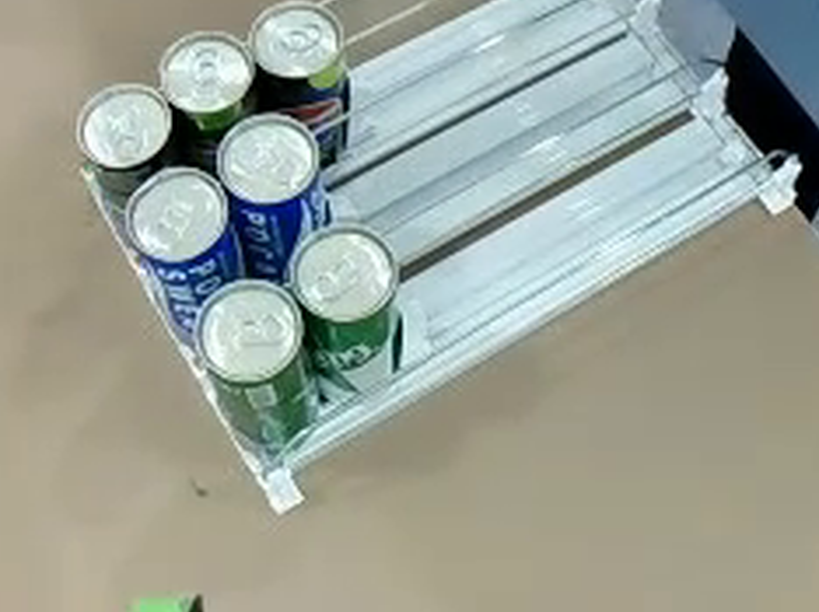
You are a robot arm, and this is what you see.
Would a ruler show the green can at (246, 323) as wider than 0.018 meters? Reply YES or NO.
YES.
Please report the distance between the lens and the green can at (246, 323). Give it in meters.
0.590 meters.
